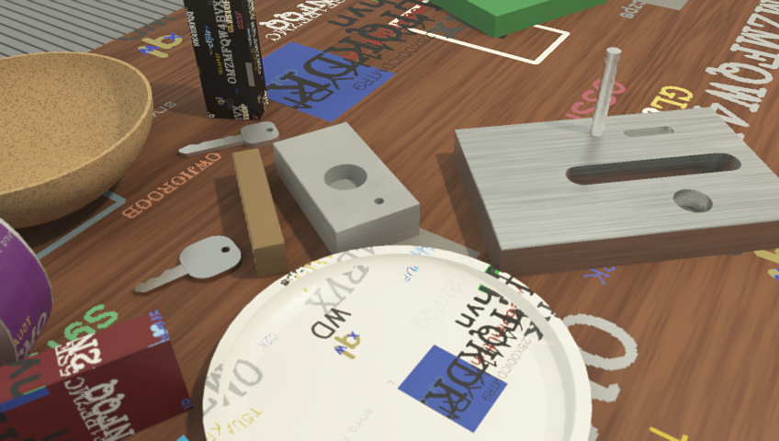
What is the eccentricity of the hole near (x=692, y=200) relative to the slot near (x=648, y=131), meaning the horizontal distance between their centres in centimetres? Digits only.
5.5

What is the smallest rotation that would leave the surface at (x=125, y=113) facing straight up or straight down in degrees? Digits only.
50

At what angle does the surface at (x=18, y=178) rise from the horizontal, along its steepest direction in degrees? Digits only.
0

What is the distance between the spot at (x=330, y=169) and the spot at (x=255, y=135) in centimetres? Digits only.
7.0

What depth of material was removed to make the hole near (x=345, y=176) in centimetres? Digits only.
0.9

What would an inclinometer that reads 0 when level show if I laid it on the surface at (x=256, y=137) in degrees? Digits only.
1

